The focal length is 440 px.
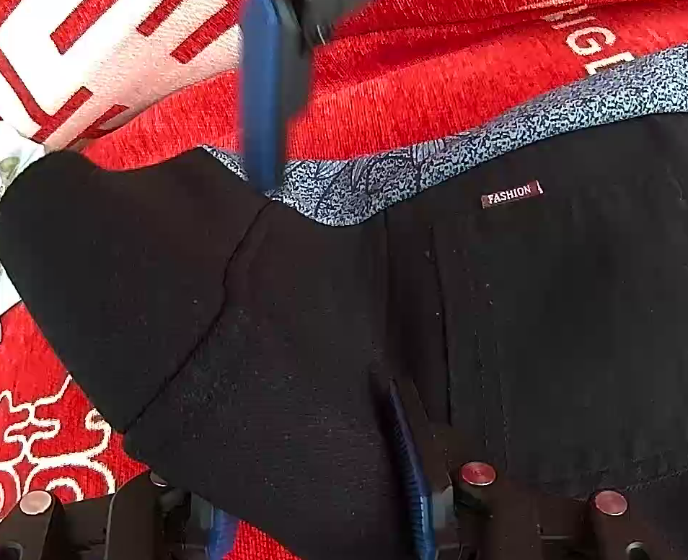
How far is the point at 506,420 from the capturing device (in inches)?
4.71

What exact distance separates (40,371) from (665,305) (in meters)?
0.30

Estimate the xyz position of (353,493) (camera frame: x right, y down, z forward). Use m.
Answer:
(0.002, 0.040, 0.077)

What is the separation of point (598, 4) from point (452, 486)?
0.884 ft

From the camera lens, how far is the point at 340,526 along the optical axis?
7.4cm

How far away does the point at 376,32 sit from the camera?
9.57 inches

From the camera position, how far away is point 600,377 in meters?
0.11

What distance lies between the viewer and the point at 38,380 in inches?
8.56

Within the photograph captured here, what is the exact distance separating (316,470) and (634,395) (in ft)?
0.31

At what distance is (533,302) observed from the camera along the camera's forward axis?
5.22 inches

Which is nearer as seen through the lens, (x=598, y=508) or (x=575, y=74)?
(x=598, y=508)

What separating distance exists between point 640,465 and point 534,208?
0.302ft

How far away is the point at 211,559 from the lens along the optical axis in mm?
66

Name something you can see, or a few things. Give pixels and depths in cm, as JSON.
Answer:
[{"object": "blue-grey speckled garment", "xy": [609, 100], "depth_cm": 14.9}]

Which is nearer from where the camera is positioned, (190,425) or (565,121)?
(190,425)

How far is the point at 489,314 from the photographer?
0.449ft

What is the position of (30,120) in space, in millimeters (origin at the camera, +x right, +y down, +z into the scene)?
(-242, -124, 268)

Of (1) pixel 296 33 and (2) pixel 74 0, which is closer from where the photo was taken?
(1) pixel 296 33
